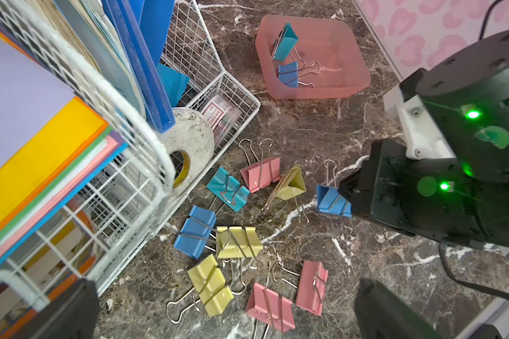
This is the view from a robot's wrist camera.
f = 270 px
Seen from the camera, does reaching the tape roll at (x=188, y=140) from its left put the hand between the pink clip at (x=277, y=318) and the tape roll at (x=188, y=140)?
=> No
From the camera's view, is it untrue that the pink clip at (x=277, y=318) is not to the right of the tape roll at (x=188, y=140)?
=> Yes
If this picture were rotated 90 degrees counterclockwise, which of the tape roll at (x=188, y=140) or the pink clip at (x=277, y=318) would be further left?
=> The tape roll
